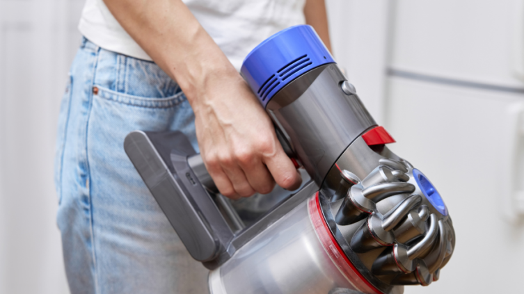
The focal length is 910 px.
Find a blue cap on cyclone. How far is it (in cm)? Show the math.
Pixel: (283, 60)
Edge pixels: (247, 82), (319, 37)
Size in pixels = sqrt((319 - 247)^2 + (82 - 37)^2) = 85 px
Physical size ≈ 7.4 cm
Depth = focal length * physical size / size in pixels = 910 * 7.4 / 85 = 79.2 cm
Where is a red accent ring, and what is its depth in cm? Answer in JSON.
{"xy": [338, 251], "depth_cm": 76.6}
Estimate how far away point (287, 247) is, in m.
0.78
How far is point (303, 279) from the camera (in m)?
0.77
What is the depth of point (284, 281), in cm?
77.6
